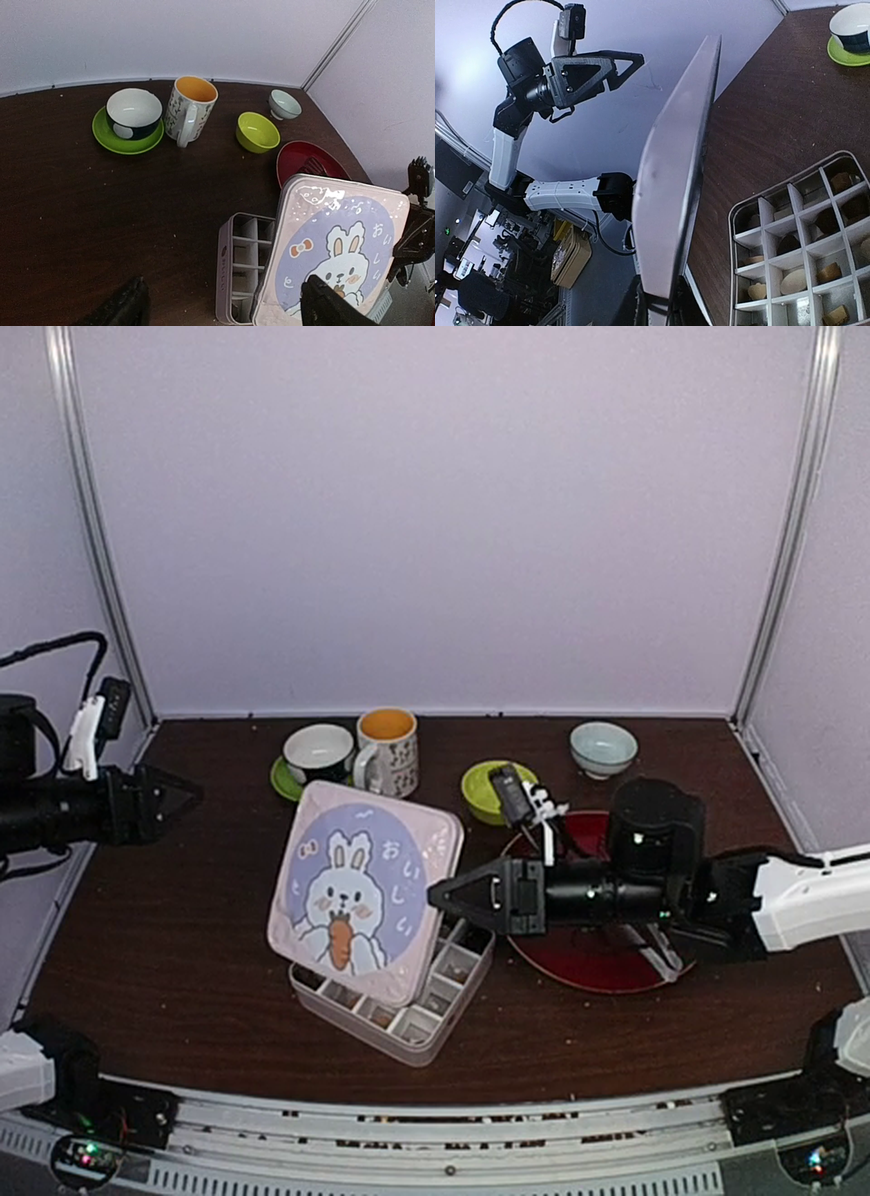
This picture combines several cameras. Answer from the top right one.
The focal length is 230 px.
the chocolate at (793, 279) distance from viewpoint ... 0.195 meters.
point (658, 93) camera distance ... 0.648 meters.
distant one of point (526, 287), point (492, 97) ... Point (526, 287).
